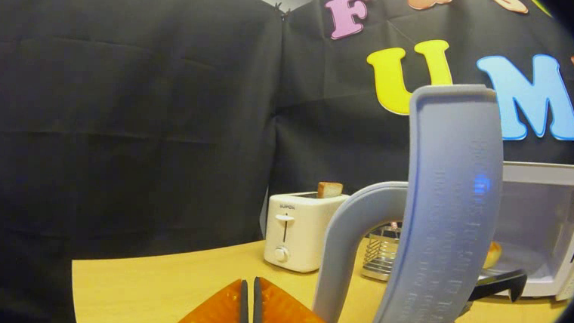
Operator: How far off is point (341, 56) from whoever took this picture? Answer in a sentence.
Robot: It's roughly 0.901 metres from the lens.
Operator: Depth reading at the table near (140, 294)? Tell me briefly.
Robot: 0.254 metres or so.
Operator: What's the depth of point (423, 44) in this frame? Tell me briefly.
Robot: About 0.649 metres from the camera.
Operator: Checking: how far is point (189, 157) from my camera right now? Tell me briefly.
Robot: Somewhere near 0.790 metres.
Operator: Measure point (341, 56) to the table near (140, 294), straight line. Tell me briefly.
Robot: Around 1.043 metres.
